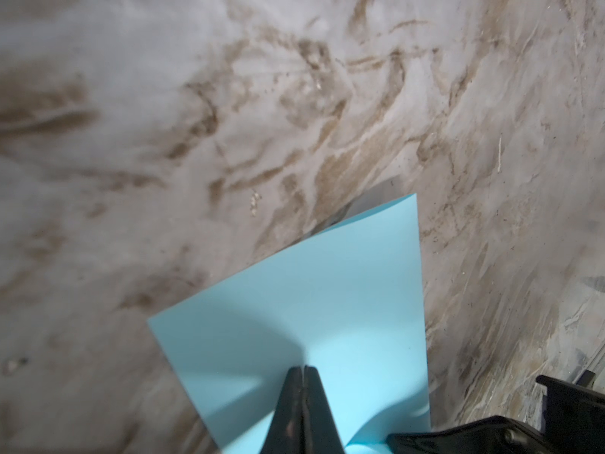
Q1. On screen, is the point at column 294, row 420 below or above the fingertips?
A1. below

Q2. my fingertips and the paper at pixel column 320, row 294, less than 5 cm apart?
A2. yes

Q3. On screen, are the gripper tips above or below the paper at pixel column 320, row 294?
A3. below

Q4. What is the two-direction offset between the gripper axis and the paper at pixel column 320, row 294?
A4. 0.7 cm right / 2.8 cm up

